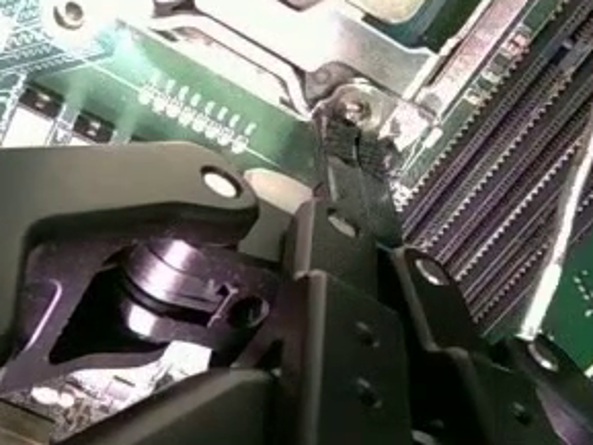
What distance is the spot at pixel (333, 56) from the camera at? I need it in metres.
0.141 m

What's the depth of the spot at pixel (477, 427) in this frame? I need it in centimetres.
9.5 cm

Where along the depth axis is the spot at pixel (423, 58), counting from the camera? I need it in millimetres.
141 mm

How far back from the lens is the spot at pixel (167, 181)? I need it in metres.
0.111 m

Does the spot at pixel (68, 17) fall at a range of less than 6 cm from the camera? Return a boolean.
false

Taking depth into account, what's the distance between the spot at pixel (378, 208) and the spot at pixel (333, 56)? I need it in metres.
0.027 m

